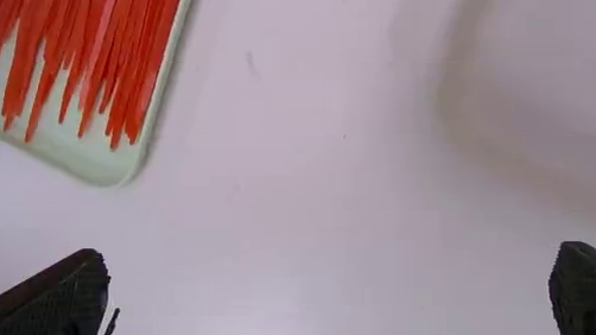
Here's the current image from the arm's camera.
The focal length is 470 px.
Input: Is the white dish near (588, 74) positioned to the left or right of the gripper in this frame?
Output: right
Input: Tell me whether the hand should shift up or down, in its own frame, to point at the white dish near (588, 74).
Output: down
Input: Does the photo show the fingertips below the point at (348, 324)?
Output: no
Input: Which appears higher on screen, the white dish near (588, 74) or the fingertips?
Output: the white dish near (588, 74)
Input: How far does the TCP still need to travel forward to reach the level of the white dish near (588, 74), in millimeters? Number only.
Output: 160
